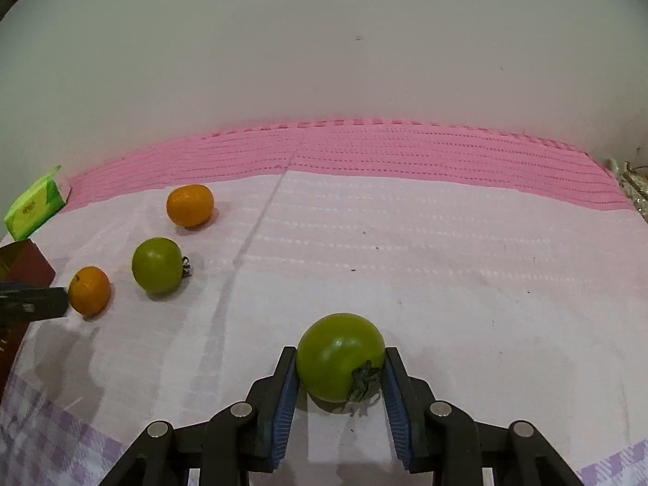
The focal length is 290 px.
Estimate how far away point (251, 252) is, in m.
0.18
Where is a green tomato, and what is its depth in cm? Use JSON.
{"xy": [339, 344], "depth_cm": 10.2}
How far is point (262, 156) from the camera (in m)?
0.28
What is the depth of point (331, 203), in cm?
21.5
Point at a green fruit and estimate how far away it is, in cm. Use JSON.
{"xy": [156, 258], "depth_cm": 14.6}
